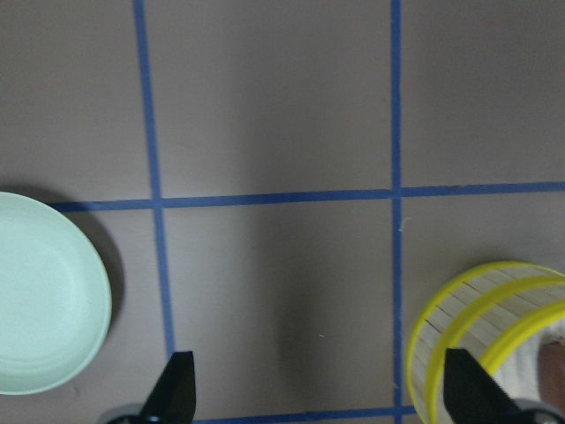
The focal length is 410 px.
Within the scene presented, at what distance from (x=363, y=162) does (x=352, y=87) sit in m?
0.075

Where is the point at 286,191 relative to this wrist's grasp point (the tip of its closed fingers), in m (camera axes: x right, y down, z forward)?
(-0.012, -0.079, 0.252)

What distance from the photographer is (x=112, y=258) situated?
1.355ft

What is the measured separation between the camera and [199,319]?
0.427 meters

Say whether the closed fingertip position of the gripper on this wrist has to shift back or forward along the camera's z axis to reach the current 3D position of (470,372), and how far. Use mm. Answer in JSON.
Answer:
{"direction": "back", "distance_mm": 32}

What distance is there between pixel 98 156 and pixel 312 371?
1.024 ft

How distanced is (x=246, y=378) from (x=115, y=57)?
13.79 inches

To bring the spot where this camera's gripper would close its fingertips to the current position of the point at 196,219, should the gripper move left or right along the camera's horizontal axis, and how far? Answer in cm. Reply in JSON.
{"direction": "left", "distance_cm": 10.3}

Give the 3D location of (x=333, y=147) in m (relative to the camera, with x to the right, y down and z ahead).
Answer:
(0.047, -0.063, 0.409)

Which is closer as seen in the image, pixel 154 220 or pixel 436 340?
pixel 436 340

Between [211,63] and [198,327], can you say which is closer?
[211,63]

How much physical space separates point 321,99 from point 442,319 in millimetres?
243

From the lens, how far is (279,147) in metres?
0.406

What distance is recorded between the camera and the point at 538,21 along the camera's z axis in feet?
1.315

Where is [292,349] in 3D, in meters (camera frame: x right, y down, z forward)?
(0.007, 0.147, 0.436)

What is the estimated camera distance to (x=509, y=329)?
1.050ft

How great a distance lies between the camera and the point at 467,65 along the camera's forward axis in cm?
40.4

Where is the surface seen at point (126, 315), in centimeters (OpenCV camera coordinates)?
(-16.5, 10.8, 42.2)

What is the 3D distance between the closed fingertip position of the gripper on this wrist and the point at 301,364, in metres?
0.298

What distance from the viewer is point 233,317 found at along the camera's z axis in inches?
16.85

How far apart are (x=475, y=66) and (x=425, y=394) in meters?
0.320

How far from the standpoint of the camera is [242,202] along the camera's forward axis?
16.22 inches

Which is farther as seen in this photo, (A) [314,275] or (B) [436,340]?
(A) [314,275]

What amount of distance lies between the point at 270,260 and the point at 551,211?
0.981 feet

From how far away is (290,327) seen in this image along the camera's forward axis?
0.433 meters
